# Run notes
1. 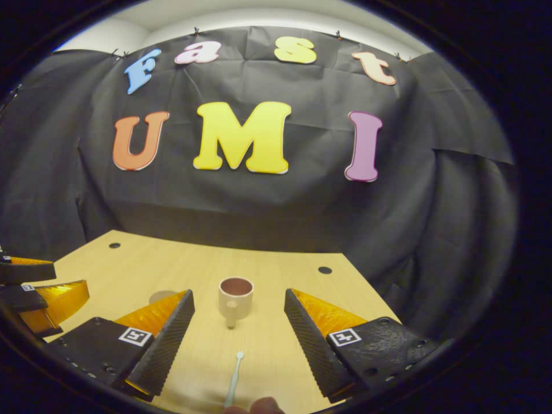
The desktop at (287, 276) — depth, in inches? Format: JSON {"value_in": 21.6}
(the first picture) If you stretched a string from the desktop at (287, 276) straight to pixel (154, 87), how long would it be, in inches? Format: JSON {"value_in": 42.3}
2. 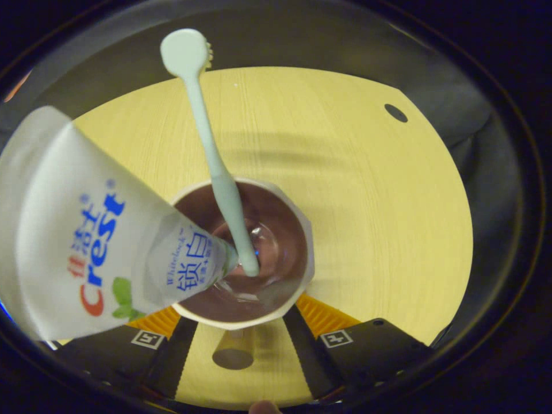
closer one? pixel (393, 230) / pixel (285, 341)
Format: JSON {"value": "pixel (285, 341)"}
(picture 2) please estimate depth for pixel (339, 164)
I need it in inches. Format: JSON {"value_in": 8.9}
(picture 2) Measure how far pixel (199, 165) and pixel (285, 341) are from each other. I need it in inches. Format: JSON {"value_in": 10.3}
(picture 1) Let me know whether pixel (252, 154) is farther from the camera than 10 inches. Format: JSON {"value": true}
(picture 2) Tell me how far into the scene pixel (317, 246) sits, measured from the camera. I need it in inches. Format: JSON {"value_in": 7.7}
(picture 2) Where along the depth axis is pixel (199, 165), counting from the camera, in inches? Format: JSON {"value_in": 8.0}
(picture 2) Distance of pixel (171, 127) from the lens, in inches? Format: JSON {"value_in": 8.5}
